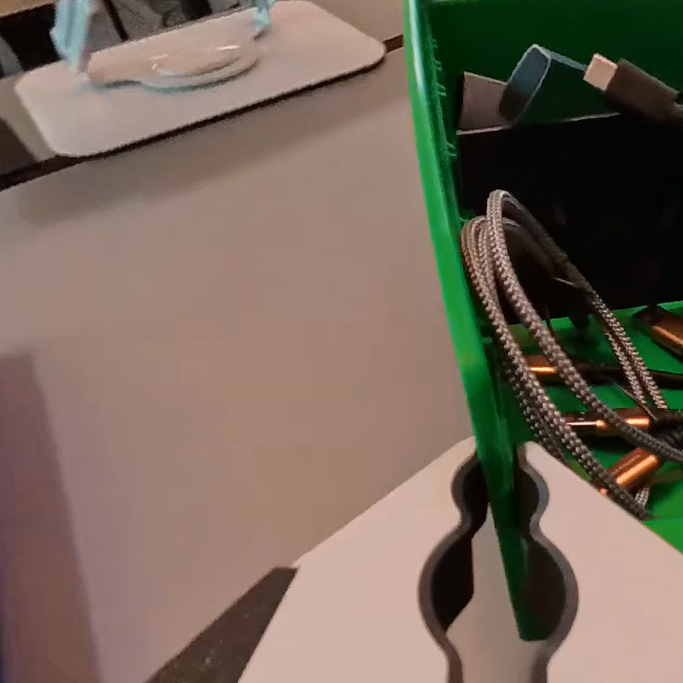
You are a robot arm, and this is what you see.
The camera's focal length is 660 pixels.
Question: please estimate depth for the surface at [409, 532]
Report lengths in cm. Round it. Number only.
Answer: 10

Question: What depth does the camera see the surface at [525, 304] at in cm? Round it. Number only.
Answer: 17

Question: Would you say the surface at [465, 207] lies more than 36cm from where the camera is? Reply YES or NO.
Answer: NO.

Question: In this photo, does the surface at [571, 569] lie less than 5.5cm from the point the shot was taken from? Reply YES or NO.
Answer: NO.

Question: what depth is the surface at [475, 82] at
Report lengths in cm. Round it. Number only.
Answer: 30

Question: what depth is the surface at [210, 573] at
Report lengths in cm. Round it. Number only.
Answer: 22

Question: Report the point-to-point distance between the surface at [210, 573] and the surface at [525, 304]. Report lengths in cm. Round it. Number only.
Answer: 13

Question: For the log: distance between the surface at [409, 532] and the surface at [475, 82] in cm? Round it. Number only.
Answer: 24

